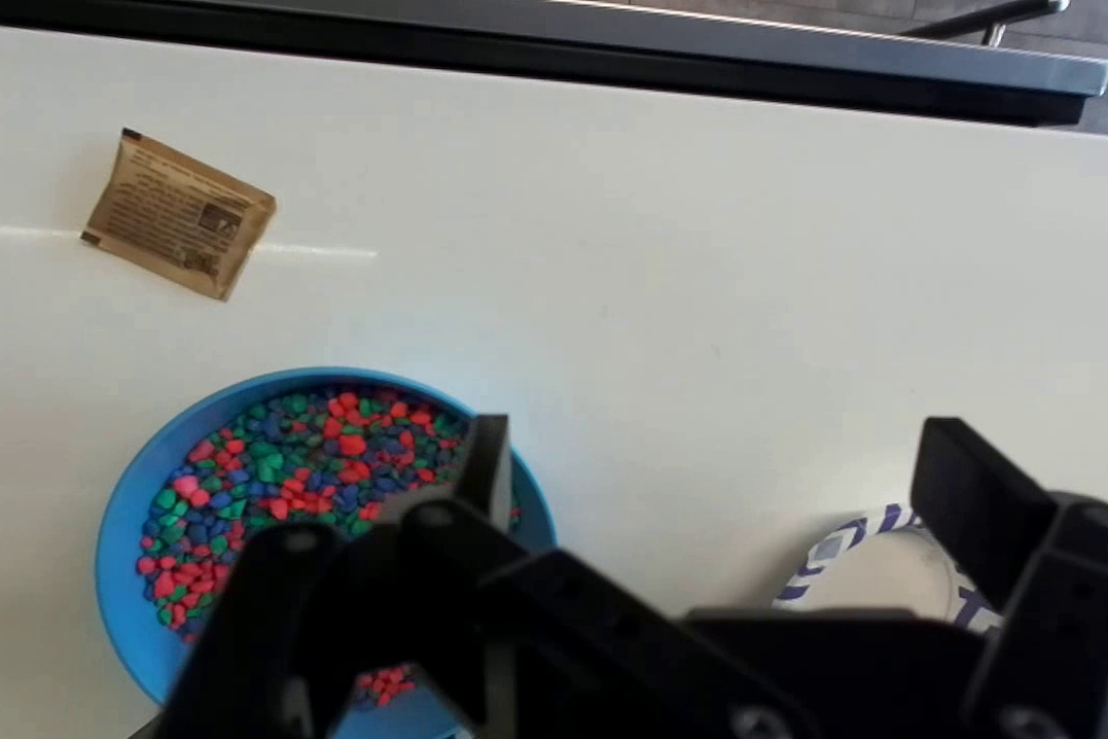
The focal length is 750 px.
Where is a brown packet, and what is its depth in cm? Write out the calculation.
Pixel: (180, 217)
Edges: (153, 271), (202, 162)
Size in pixels = sqrt((202 - 153)^2 + (271 - 162)^2) = 120 px
Real size ≈ 5.1 cm
Distance from the camera = focal length * real size / size in pixels = 750 * 5.1 / 120 = 31.9 cm
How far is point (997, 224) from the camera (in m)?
0.373
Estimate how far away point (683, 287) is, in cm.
35.8
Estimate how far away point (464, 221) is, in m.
0.334
